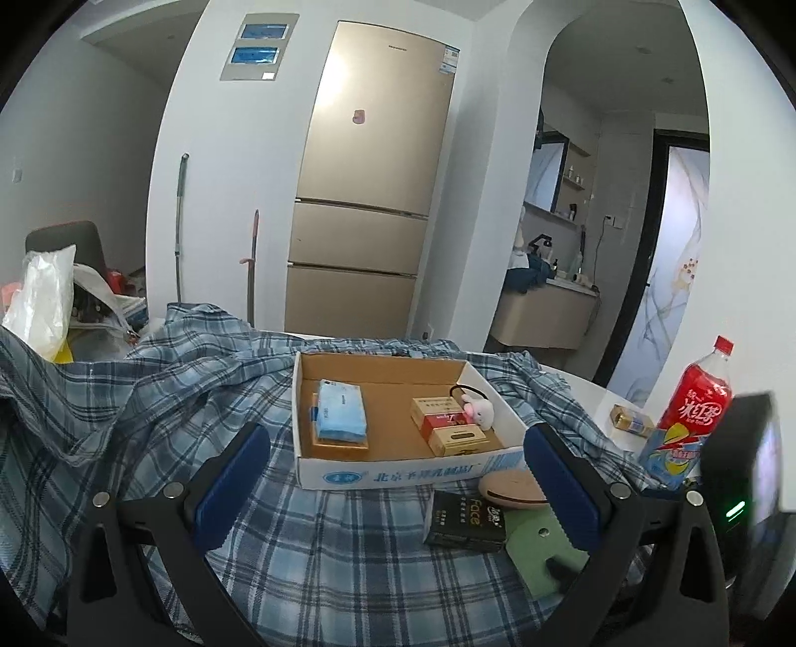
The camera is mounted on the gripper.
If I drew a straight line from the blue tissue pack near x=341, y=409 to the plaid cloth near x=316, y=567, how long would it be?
141 mm.
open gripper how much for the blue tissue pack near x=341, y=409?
43 mm.
